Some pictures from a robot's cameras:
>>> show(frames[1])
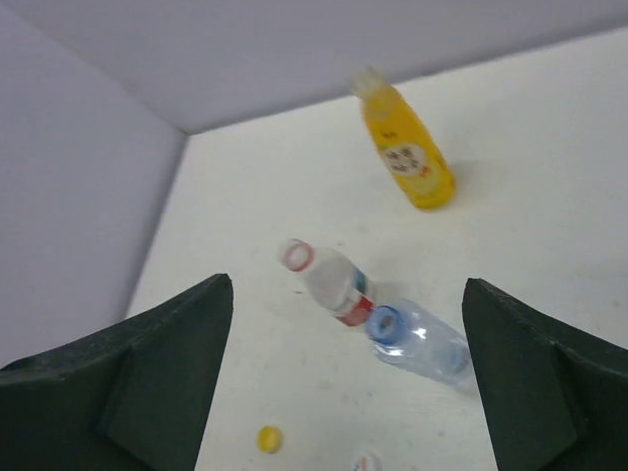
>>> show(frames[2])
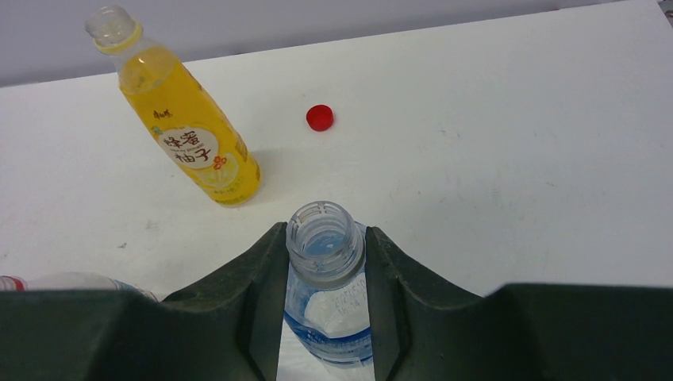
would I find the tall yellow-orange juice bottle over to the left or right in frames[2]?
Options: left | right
left
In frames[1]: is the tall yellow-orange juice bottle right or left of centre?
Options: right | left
right
